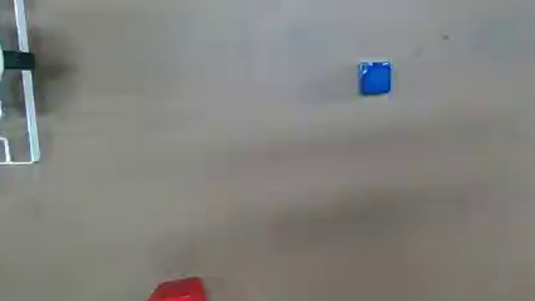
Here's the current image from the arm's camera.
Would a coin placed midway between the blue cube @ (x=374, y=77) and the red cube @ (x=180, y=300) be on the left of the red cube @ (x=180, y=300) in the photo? no
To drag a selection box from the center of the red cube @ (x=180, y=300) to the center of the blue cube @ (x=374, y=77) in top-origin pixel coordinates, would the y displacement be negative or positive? negative
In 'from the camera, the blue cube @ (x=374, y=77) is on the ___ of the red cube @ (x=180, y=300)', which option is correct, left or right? right
